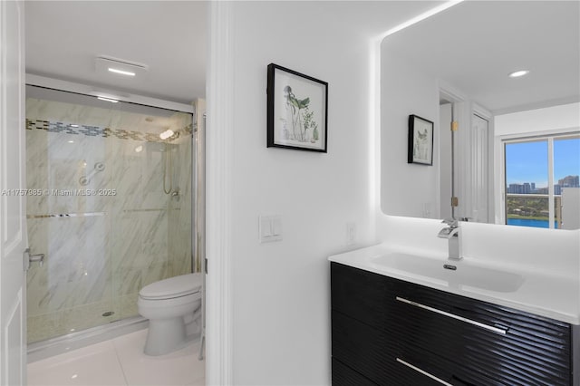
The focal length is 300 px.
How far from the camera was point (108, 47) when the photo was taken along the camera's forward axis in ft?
6.64

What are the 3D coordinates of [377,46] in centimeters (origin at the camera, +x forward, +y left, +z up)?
(191, -56, 94)

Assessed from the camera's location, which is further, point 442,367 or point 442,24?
point 442,24

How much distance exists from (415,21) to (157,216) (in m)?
2.87

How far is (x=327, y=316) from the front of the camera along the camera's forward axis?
64.4 inches

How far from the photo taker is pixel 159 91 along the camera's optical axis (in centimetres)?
291

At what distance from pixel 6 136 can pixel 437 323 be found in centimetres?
164

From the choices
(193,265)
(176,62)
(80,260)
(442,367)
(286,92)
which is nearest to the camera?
(442,367)

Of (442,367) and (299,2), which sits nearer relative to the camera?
(442,367)

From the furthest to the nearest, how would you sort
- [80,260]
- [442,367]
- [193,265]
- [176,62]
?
[193,265] → [80,260] → [176,62] → [442,367]

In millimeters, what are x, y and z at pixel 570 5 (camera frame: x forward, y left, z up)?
(1227, -1153, 770)

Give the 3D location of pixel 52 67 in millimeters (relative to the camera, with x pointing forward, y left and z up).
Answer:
(2314, 1846, 974)

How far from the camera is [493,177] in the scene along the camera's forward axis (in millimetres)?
1512

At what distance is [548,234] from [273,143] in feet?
4.25

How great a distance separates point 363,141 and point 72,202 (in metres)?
2.61

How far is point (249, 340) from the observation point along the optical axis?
130cm

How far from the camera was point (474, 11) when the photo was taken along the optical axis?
4.75 feet

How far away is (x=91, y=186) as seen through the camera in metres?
2.77

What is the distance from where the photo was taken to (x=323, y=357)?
5.25 ft

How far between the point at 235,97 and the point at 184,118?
2234 millimetres

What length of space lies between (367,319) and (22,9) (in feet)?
6.46

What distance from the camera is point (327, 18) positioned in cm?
161
